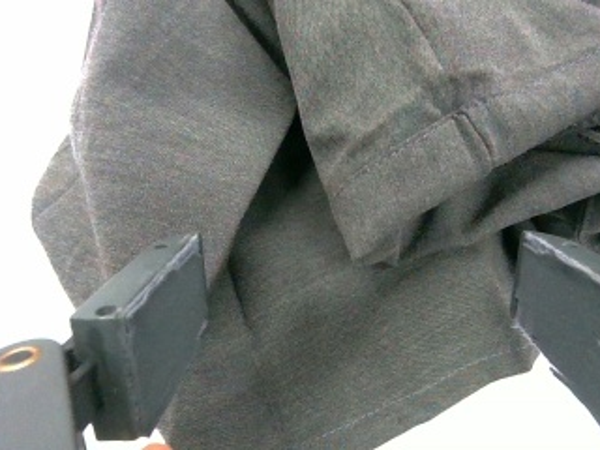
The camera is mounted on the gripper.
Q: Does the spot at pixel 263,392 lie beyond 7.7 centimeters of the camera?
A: yes
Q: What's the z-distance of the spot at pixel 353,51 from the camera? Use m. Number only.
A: 0.127
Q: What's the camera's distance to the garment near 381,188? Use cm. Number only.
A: 12.0
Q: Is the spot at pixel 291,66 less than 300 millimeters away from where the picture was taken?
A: yes
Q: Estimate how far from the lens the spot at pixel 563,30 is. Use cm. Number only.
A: 12.2
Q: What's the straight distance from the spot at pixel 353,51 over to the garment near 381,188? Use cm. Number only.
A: 4.5
